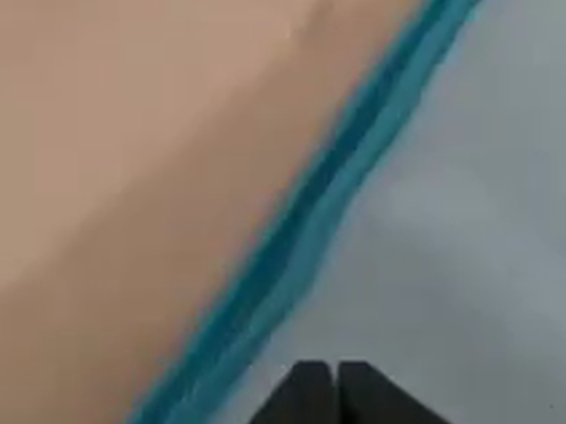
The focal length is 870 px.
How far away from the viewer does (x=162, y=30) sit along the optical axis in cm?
14.6

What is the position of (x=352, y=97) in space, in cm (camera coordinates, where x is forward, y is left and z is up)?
(15.2, -1.2, 2.0)

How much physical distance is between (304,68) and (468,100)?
30 millimetres

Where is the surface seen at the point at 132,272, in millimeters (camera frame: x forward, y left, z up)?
(136, 24, -10)

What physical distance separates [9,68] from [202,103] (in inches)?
1.24

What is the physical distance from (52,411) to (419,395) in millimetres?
59

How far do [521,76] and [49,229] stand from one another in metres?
0.088

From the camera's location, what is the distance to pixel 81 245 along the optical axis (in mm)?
135

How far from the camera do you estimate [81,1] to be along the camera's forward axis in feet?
0.472

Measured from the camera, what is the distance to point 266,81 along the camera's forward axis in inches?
5.85

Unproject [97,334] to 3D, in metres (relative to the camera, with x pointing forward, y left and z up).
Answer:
(0.133, 0.029, -0.019)

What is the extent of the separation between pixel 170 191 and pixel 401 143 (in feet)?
0.135

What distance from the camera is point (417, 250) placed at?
14.9 cm

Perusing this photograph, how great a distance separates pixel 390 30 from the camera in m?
0.156

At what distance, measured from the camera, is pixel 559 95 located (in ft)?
0.530

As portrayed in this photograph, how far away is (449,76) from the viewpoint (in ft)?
0.515

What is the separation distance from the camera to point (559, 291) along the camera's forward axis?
0.503 ft

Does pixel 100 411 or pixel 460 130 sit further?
pixel 460 130
